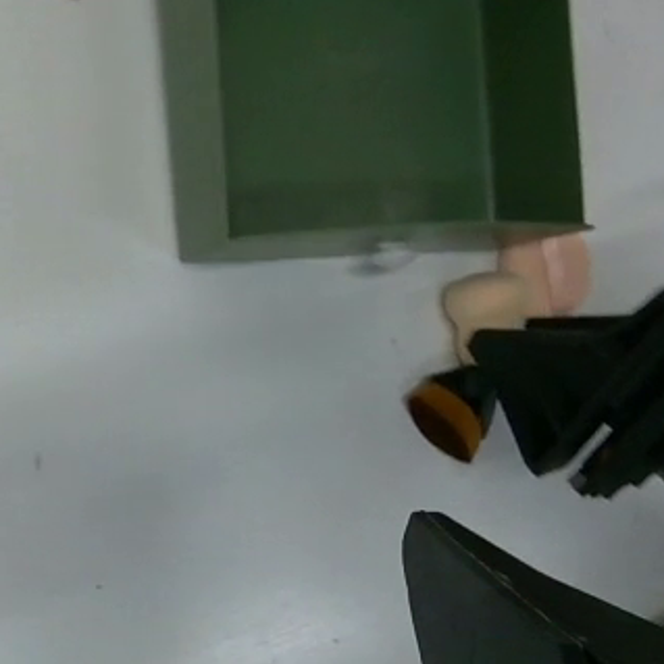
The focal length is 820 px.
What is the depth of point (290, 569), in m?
0.39
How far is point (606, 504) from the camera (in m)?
0.46
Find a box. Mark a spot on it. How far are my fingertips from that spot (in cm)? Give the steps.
Where the fingertips would meet: pixel (178, 521), depth ≈ 14.9 cm
Box: pixel (371, 94), depth ≈ 40.1 cm
Forward = object depth - fingertip depth = 40.1 - 14.9 = 25.2 cm
Right of the fingertips ≈ 8.4 cm
Down from the fingertips ≈ -18.2 cm
Distance = √(forward² + right² + down²) = √(25.2² + 8.4² + (-18.2)²) = 32.2 cm
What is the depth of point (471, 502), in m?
0.43
